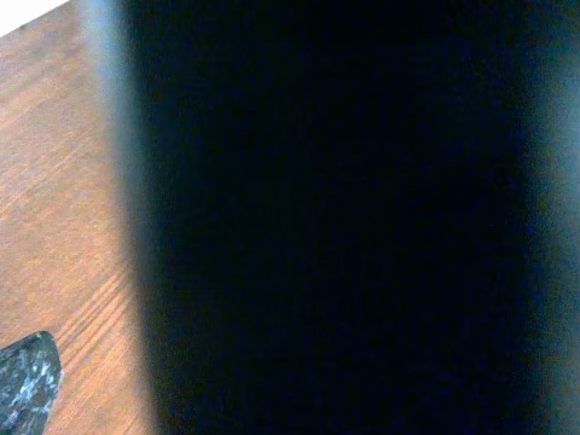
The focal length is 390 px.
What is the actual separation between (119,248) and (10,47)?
38.2 cm

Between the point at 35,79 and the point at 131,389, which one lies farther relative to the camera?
the point at 35,79

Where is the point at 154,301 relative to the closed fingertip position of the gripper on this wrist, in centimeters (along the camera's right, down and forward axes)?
(-12.4, 4.9, 28.1)

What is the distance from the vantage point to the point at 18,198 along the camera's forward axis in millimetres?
407

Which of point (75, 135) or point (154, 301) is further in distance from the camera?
point (75, 135)

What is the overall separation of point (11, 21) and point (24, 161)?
0.892 ft

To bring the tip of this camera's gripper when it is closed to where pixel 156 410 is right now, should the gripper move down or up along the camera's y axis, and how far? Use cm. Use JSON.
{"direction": "down", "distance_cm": 13.3}

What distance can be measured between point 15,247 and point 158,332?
17.9 cm

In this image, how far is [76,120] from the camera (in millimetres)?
484

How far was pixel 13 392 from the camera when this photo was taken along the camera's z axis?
0.07 meters

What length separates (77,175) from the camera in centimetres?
43.9

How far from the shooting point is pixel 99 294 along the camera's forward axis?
0.37 m

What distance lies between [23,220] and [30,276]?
0.226 ft

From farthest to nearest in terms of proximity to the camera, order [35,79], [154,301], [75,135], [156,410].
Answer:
[35,79], [75,135], [154,301], [156,410]

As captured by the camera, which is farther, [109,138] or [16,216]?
[109,138]

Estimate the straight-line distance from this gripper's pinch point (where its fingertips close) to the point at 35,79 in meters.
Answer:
0.58

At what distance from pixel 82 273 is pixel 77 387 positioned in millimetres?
109

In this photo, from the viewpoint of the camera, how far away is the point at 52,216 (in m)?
0.41

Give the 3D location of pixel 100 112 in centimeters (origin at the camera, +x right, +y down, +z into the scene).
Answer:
(-25.1, -13.9, 49.9)

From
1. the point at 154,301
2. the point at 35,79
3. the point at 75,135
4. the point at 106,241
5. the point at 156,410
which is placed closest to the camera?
the point at 156,410

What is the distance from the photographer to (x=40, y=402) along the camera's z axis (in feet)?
0.27

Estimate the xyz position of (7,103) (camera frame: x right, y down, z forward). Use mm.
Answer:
(-367, -149, 475)

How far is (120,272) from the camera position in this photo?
0.39m

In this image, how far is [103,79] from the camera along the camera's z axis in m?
0.53

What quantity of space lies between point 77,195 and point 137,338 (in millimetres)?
183

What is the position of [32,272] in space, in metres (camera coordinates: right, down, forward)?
(-0.258, 0.055, 0.368)
